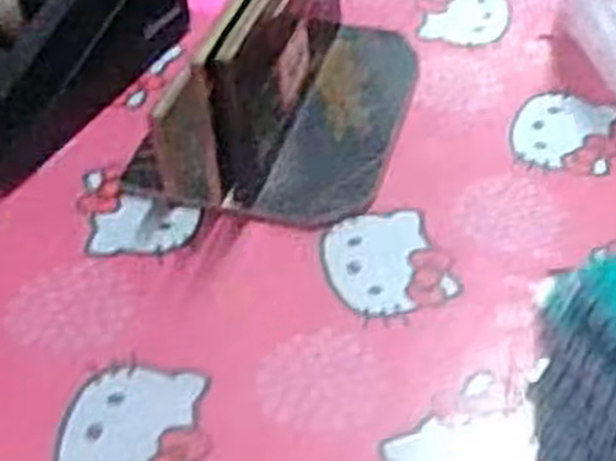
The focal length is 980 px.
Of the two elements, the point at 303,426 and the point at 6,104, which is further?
the point at 6,104

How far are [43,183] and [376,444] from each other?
0.938 ft

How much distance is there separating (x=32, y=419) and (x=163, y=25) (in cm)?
30.8

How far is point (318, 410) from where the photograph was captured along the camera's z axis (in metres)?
0.53

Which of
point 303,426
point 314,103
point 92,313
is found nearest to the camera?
point 303,426

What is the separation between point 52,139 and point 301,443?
0.915 feet

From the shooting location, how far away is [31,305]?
0.59 m

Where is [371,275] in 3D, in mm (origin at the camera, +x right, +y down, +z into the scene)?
(38, 26, 584)

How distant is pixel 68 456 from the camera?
52.0 cm

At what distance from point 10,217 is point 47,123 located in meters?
0.07

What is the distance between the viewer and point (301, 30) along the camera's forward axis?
64.6 cm

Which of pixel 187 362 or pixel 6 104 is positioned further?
pixel 6 104

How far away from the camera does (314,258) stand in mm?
596

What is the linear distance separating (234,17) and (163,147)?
95mm

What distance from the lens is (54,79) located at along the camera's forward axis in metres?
0.66

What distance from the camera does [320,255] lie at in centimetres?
59.6

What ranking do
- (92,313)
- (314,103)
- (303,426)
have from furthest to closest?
(314,103)
(92,313)
(303,426)

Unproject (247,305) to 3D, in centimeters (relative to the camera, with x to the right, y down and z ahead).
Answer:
(-3.4, 4.3, 57.7)

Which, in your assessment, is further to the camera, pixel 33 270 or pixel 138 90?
pixel 138 90

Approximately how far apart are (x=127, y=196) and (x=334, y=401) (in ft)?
0.68

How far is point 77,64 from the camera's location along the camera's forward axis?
673 millimetres

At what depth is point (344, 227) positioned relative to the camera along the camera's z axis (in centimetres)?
61.1

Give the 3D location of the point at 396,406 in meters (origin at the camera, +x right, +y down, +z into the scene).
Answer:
(0.047, 0.092, 0.524)
